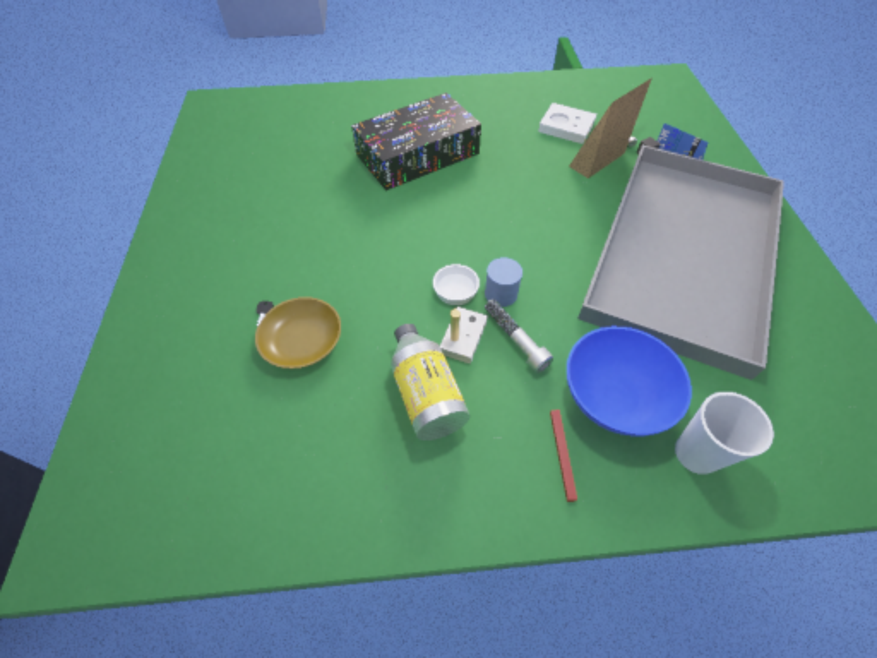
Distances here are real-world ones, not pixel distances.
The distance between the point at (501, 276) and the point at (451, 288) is 8 centimeters.
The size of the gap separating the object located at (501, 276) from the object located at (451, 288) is 1 centimeter.
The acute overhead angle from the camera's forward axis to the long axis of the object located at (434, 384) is 20°.
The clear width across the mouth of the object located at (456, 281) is 6 centimeters.
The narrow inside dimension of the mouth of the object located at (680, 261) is 22 centimeters.
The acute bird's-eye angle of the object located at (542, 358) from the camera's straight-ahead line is 33°.
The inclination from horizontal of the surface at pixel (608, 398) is 0°.
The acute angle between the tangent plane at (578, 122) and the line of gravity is 90°.
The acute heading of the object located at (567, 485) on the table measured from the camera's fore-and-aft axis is 2°.
